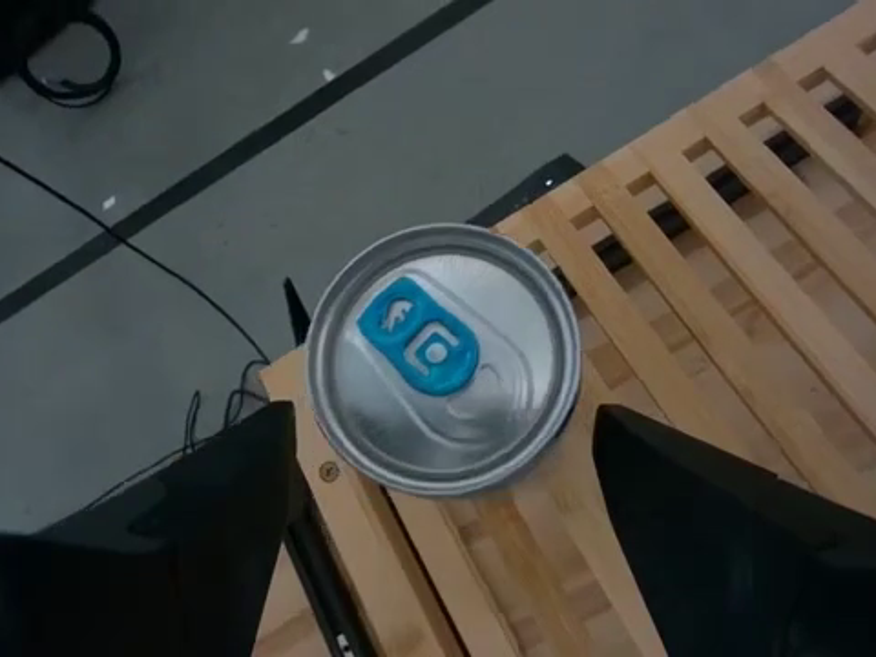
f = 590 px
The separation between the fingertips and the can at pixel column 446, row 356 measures 0.6 in.
